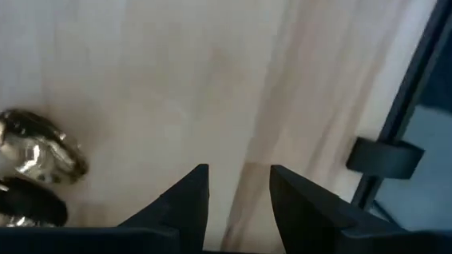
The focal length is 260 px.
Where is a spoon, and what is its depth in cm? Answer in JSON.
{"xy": [42, 150], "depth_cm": 15.2}
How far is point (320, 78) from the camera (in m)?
0.169
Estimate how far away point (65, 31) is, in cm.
13.9
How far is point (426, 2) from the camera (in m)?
0.161
